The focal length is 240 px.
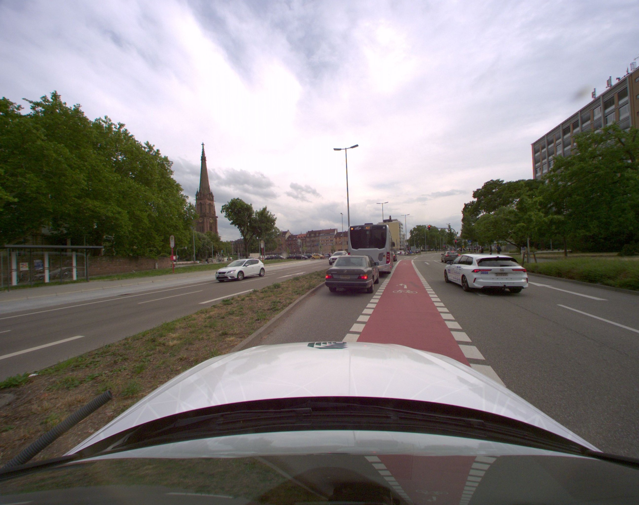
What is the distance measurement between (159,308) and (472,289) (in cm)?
1060

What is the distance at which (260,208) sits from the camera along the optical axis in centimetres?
4213

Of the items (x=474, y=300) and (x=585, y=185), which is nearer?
(x=474, y=300)

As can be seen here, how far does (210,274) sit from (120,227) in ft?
37.1

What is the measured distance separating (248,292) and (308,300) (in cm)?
279

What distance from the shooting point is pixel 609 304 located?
6.40 meters

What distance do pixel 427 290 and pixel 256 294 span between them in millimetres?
6571

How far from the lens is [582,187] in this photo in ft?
73.2

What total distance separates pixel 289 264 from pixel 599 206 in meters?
33.9

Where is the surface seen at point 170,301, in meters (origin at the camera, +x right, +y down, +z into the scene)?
(-5.76, 1.86, 8.97)

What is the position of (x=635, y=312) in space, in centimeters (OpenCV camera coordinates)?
(725, 142, 557)

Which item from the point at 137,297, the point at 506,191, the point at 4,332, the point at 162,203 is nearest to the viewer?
the point at 4,332

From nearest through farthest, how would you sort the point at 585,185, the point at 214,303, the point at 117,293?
the point at 214,303, the point at 117,293, the point at 585,185

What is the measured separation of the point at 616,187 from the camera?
21.0 m

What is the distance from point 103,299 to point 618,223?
119ft

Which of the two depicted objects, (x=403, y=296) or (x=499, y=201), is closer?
(x=403, y=296)

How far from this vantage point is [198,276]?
842 inches

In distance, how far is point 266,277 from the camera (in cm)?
1770

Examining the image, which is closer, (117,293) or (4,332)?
(4,332)

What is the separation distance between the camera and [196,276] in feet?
69.5

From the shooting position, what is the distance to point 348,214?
24.6 m

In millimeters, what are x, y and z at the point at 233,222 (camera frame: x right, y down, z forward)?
(-14930, -4682, 39647)

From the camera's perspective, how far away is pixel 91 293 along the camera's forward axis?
1345 cm
